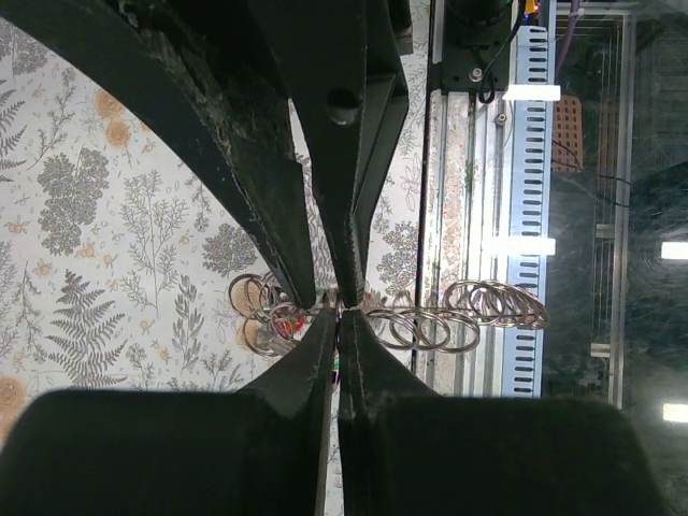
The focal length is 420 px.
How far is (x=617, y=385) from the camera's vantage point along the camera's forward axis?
1.396ft

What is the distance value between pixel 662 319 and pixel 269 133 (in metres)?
0.468

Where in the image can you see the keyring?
(430, 327)

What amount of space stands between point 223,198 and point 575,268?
0.419 metres

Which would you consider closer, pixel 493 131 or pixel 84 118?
pixel 493 131

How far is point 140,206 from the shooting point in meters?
0.478

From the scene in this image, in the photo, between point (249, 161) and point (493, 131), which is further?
point (493, 131)

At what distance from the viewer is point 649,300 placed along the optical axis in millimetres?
425

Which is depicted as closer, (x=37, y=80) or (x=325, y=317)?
(x=325, y=317)

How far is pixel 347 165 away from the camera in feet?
0.345

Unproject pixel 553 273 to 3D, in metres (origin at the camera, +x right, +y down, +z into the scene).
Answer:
(0.216, 0.010, 0.436)

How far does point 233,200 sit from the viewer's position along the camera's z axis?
4.60 inches

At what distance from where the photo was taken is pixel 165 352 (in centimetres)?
46.9

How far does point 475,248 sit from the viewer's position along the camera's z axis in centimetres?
44.4

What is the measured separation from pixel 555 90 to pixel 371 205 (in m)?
0.397

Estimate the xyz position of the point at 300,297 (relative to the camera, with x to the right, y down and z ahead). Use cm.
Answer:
(-1.6, 1.2, 14.7)

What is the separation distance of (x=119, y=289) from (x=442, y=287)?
364 mm

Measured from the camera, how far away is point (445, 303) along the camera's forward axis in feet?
1.456
